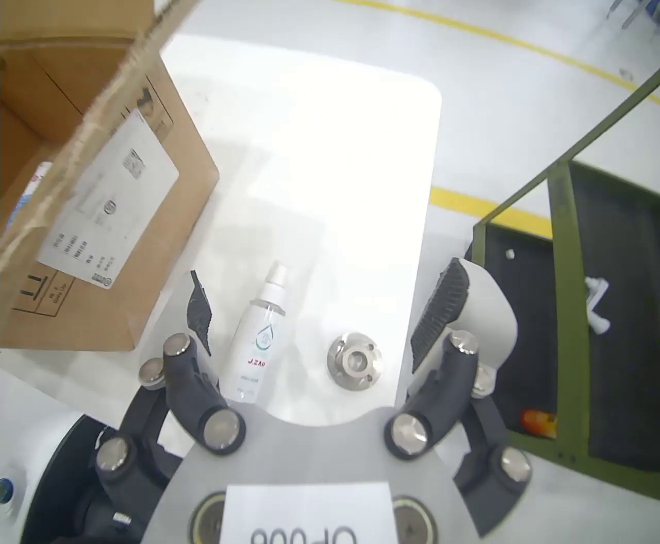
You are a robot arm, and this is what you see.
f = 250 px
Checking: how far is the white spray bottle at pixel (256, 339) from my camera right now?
22.5 cm

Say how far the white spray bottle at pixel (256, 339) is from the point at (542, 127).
183.0 cm

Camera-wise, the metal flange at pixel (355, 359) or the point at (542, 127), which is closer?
The metal flange at pixel (355, 359)

